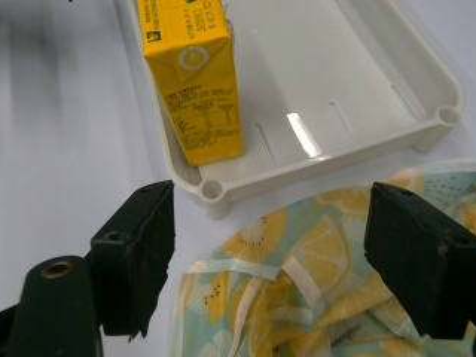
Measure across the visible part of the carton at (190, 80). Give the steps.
True size ≈ 4.0 cm
Edges: (157, 85), (235, 74)
Size in pixels = √((235 - 157)² + (85 - 74)²) = 79 px
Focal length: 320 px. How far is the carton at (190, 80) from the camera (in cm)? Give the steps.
Depth = focal length · true size / size in pixels = 320 · 4.0 / 79 = 16.2 cm
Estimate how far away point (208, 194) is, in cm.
19.8
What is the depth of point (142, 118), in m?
0.268
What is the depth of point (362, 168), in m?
0.239
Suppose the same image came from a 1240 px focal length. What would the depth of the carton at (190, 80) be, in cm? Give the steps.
Depth = focal length · true size / size in pixels = 1240 · 4.0 / 79 = 62.8 cm
